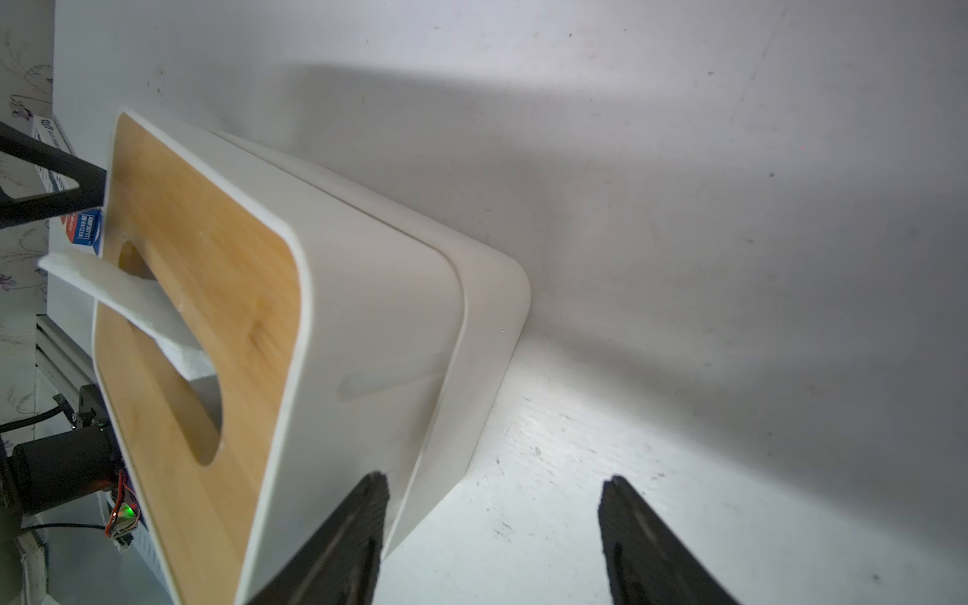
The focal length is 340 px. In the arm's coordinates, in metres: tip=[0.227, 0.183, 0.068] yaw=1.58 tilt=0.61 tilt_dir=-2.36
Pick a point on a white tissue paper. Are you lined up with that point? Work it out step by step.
White tissue paper: pixel (136, 297)
Where the gripper would land, going straight down: (554, 413)
Error right in the image: about -0.148 m
Error up in the image: about 0.049 m
Image right, in the arm's axes = (cos(yaw), sin(yaw)) = (cos(1.58), sin(1.58)) = (-0.009, 1.000)
Image up, in the arm's axes = (-sin(yaw), cos(yaw)) = (-1.000, -0.009)
Move = error right * image right + error up * image up = -0.148 * (-0.009, 1.000) + 0.049 * (-1.000, -0.009) = (-0.048, -0.148) m
New position = tip + move = (0.227, 0.183) + (-0.048, -0.148) = (0.179, 0.035) m
Distance to move = sqrt((-0.048)^2 + (-0.148)^2) = 0.156 m
Lined up (within 0.02 m)? 0.156 >= 0.02, so no
